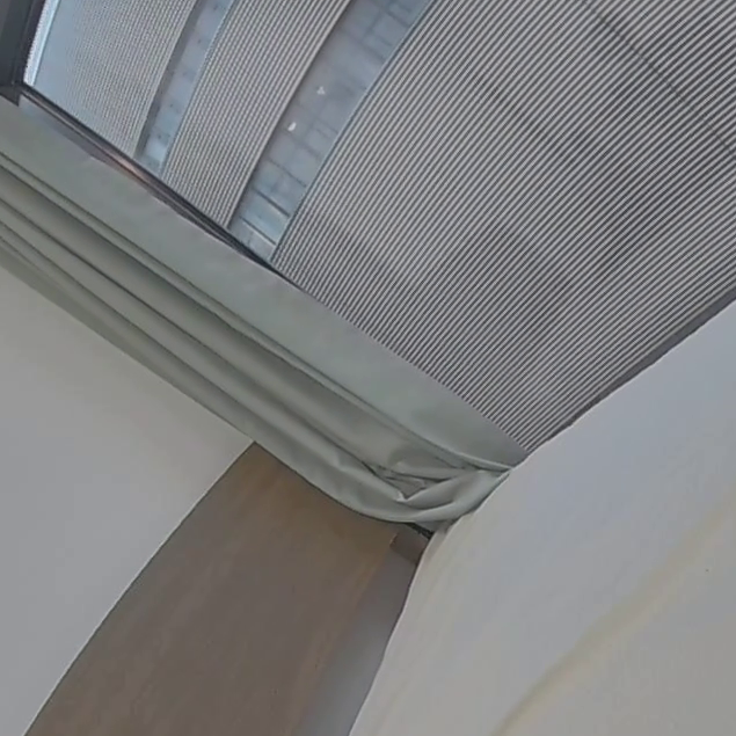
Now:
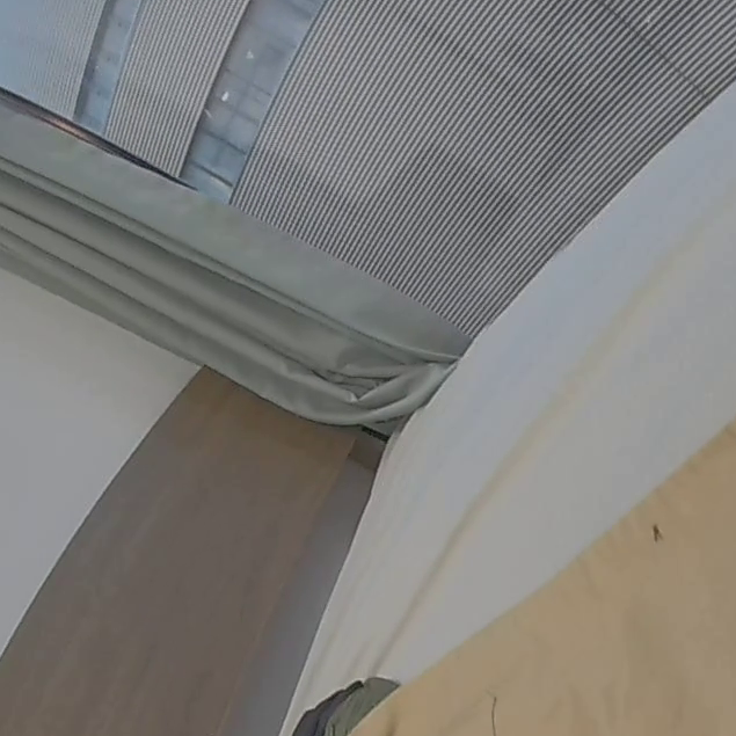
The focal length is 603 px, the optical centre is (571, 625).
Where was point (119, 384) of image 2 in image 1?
[167, 439]
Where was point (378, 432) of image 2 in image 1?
[422, 529]
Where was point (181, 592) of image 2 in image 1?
[214, 680]
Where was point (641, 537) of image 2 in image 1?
out of view
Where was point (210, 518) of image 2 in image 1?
[248, 605]
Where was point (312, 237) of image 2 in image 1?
[376, 327]
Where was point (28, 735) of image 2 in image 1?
out of view
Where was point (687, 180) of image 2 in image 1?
out of view
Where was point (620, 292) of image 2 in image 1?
[697, 489]
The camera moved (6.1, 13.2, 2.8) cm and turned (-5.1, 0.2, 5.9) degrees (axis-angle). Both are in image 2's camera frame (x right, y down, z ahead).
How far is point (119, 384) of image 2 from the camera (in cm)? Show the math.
Match in image 1: (167, 439)
Lens distortion: too large to triangulate
Depth by eye ≈ 104.3 cm
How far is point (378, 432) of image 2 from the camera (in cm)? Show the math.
Match in image 1: (422, 529)
Lens distortion: too large to triangulate
Depth by eye ≈ 134.7 cm
